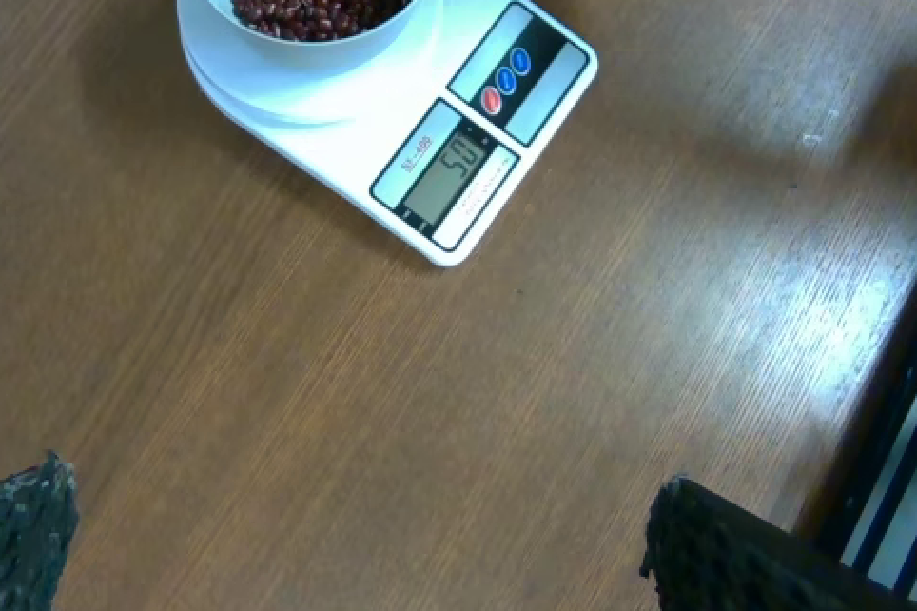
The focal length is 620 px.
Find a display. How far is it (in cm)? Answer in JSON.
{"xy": [457, 162], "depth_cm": 33.1}
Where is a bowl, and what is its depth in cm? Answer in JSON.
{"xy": [301, 56], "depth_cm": 28.6}
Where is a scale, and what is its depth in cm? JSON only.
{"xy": [419, 132], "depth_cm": 33.1}
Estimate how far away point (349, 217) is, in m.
0.345
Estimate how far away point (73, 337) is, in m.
0.333
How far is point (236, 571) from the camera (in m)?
0.310
